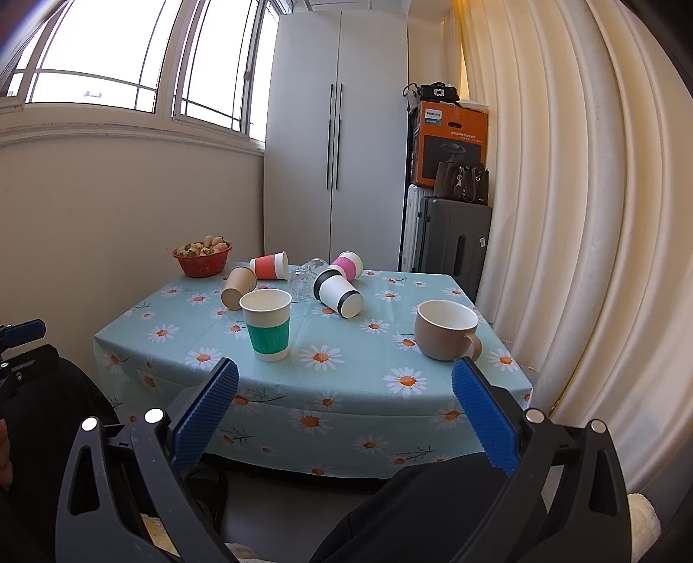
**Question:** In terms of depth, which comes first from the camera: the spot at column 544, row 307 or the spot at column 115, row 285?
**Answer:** The spot at column 115, row 285

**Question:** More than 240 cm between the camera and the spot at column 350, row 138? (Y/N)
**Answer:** N

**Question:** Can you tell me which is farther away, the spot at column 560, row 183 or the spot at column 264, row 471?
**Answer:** The spot at column 560, row 183

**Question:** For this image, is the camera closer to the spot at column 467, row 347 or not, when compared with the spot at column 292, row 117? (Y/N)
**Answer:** Y

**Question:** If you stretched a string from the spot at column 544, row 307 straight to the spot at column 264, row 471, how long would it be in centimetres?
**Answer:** Approx. 111.6 cm

